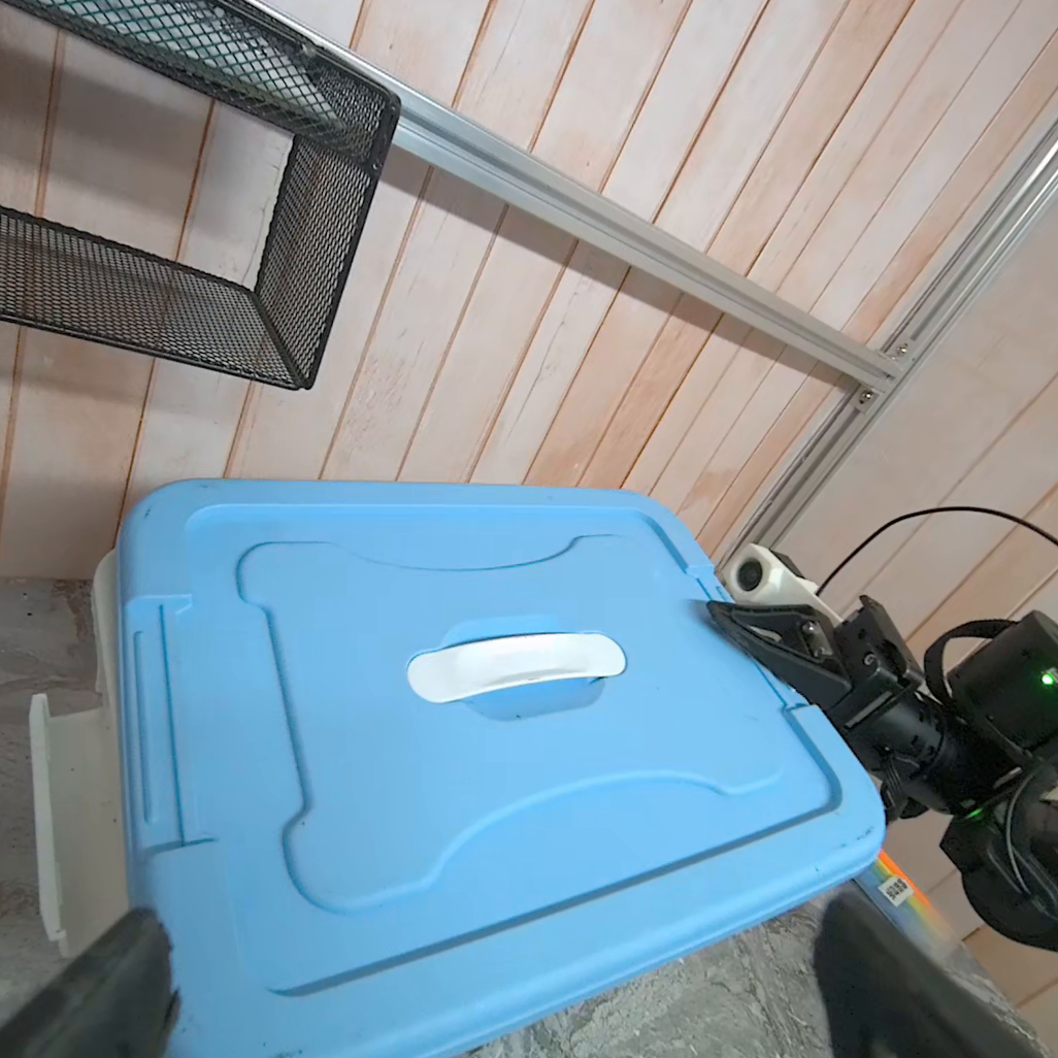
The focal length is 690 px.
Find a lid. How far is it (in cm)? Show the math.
Position in the image: (473, 787)
Opposite edges: (328, 483), (553, 1009)
Size in pixels = √((553 − 328)² + (1009 − 483)²) = 572 px
Physical size ≈ 23.9 cm
Depth = focal length × physical size ÷ size in pixels = 690 × 23.9 ÷ 572 = 28.8 cm
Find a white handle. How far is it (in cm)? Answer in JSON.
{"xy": [481, 666], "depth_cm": 31.5}
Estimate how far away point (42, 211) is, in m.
0.385
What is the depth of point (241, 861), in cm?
22.6
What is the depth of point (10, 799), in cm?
38.8
